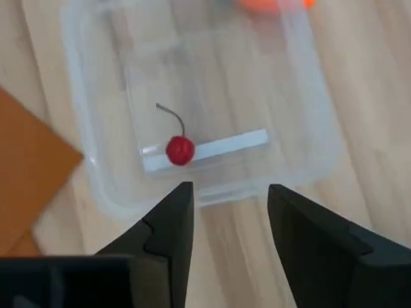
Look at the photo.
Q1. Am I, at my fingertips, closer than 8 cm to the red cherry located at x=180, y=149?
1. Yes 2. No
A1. 2

